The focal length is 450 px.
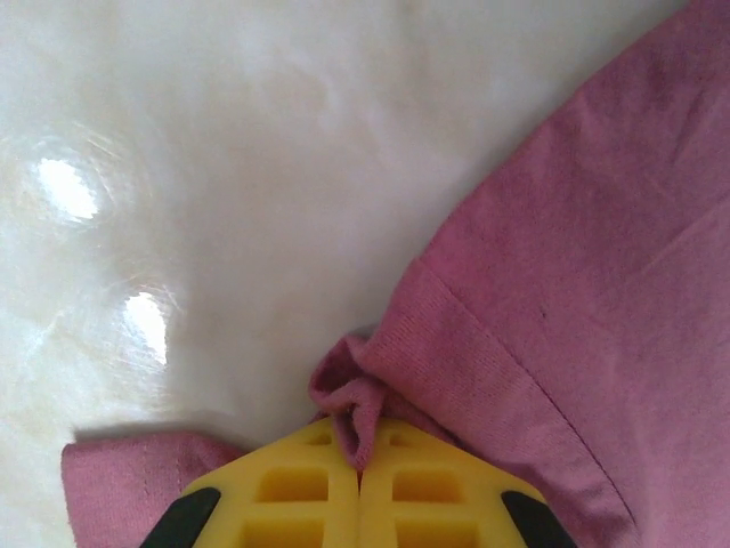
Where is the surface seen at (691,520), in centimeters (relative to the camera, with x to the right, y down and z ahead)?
(8.2, 5.9, 10.9)

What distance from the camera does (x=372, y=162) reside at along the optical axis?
8.0 cm

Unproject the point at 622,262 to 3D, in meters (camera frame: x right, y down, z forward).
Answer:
(0.051, -0.003, 0.086)

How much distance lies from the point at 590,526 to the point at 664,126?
8.8 cm

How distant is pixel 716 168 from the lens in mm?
82

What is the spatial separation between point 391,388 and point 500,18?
6.9 cm

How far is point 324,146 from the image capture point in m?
0.078

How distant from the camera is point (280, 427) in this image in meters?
0.092

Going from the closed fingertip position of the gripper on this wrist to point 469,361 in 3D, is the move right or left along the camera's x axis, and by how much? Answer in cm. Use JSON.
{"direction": "right", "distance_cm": 2.1}

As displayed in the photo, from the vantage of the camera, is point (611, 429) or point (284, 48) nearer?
point (284, 48)

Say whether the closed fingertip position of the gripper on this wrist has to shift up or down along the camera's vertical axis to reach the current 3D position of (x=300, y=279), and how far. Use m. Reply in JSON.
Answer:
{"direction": "up", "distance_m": 0.034}

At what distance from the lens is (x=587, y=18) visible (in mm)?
77

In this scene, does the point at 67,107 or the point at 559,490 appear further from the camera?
the point at 559,490

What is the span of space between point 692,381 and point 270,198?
0.317 feet

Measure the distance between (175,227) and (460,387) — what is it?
0.061 meters

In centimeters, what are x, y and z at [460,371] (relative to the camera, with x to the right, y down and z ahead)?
(2.0, 1.8, 8.7)

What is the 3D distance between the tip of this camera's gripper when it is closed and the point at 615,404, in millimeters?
54

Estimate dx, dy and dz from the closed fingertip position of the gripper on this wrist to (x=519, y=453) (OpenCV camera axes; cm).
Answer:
(3.3, 0.3, 0.0)

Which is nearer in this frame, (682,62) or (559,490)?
(682,62)

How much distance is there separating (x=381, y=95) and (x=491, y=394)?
6.0 centimetres

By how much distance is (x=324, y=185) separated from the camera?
8.0 centimetres

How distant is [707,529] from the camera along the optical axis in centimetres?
11.1

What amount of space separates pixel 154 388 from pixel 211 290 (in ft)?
0.076

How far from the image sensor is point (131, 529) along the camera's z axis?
3.45 inches

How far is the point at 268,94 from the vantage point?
0.244 ft
